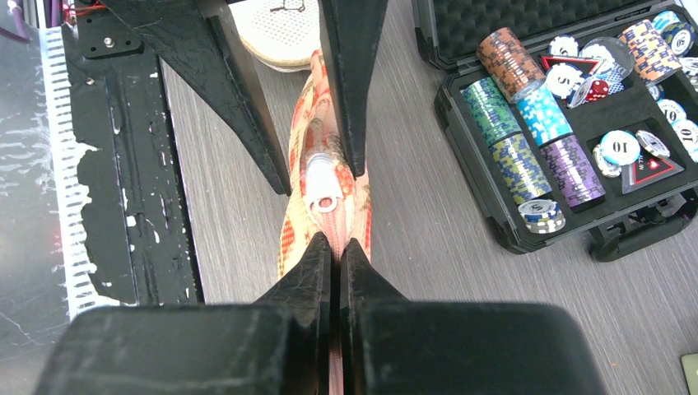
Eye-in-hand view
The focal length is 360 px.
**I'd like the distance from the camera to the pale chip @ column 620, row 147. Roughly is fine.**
0.38 meters

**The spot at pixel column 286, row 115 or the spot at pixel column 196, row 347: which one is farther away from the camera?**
the spot at pixel column 286, row 115

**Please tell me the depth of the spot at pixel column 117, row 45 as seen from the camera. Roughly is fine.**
0.42 meters

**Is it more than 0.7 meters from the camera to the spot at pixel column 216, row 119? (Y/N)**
N

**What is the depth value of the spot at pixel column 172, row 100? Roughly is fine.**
0.42 meters

